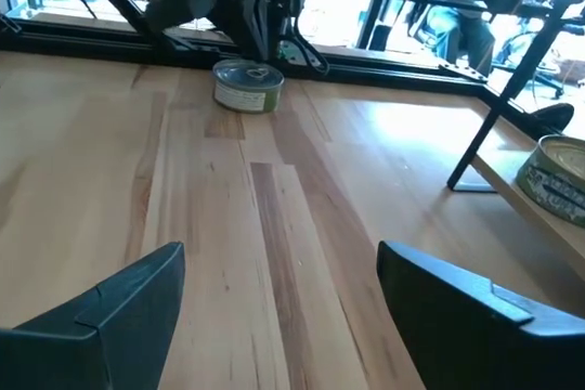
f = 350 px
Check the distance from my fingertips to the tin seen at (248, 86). 32.6 cm
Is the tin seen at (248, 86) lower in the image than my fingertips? no
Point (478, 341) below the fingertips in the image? yes
